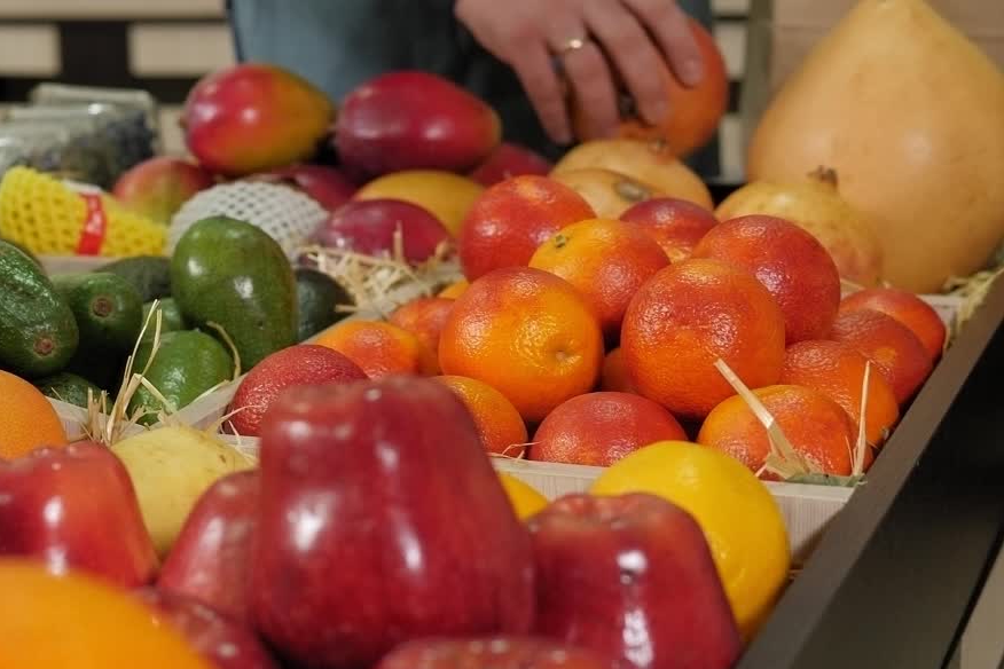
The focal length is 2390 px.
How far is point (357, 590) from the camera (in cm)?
66.4
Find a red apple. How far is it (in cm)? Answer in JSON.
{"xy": [381, 528], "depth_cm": 66.3}
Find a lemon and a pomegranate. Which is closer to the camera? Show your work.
Lemon: pixel (718, 516), depth ≈ 81.4 cm
Pomegranate: pixel (817, 220), depth ≈ 129.7 cm
Compare the depths: 81.4 < 129.7
Closer: lemon
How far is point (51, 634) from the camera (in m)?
0.60
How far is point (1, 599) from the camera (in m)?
0.60
